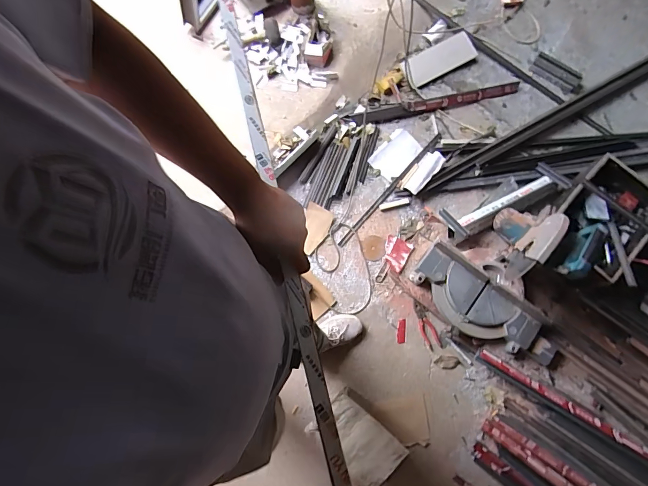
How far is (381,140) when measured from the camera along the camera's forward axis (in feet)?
5.16

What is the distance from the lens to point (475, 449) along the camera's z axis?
126.1 centimetres

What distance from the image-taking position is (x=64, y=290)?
0.17 metres

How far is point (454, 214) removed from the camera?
4.889ft

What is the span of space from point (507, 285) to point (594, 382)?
47.1cm

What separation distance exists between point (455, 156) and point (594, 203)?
0.55m

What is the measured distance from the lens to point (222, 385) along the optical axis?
0.27 metres

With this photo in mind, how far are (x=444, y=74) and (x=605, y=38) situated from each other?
83.7 centimetres

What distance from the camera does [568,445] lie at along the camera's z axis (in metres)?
1.21

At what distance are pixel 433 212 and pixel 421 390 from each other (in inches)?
27.37

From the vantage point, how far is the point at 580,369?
4.160 ft

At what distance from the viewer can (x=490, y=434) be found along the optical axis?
1250mm

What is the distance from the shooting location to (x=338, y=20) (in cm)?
167.3

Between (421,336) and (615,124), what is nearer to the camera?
(421,336)

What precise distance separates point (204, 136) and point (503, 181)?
4.503 ft

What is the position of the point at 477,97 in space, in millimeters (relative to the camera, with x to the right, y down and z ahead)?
(691, -652, 1596)

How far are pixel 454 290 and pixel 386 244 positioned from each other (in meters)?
0.32

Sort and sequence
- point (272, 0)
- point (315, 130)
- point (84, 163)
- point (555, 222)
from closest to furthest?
1. point (84, 163)
2. point (555, 222)
3. point (315, 130)
4. point (272, 0)

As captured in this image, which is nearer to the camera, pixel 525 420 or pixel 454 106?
pixel 525 420

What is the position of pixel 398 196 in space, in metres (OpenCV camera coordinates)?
(0.318, -0.196, 1.507)

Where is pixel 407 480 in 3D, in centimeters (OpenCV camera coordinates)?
(29.7, 83.6, 126.4)

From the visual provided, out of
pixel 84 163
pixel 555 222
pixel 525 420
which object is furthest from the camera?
pixel 525 420
